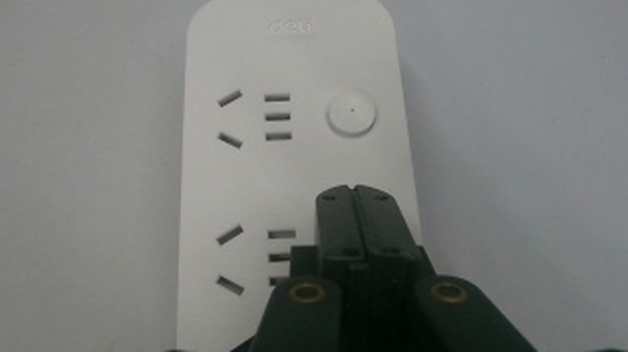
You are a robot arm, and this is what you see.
distance from camera to the round button at (350,110) in cm? Return JSON.
Answer:
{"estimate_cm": 12.8}
What's the z-distance of the power strip at (295,130) from the camera in cm? Return JSON.
Answer:
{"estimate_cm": 12.7}
how wide the round button at (350,110) is in cm? Return JSON.
Answer:
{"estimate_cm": 1.4}
